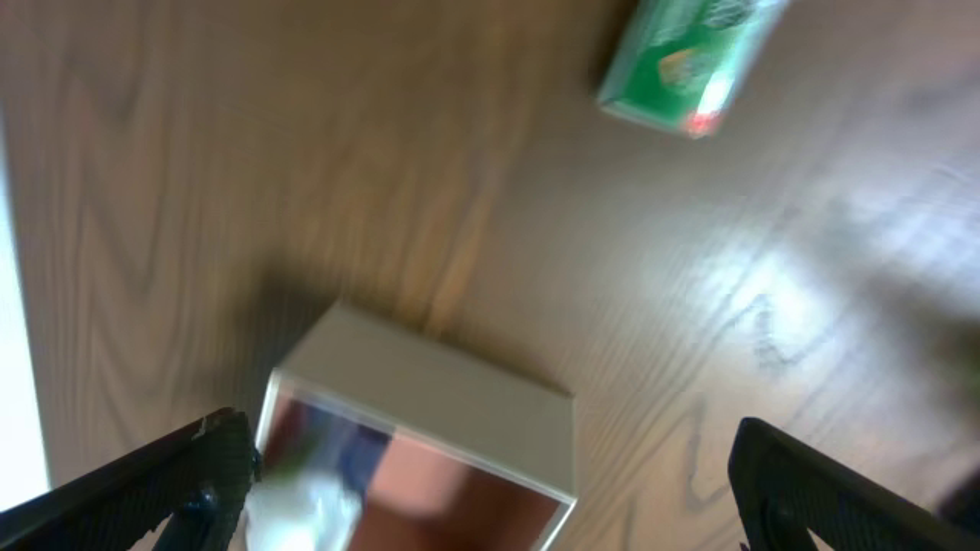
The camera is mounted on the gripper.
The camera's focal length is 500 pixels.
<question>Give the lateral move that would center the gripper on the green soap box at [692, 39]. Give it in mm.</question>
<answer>Right: 97 millimetres.</answer>
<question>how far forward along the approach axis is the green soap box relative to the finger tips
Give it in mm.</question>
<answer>186 millimetres.</answer>
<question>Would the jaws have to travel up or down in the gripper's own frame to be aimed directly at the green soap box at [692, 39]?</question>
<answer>Up.</answer>
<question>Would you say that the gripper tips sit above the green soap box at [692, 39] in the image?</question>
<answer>No.</answer>
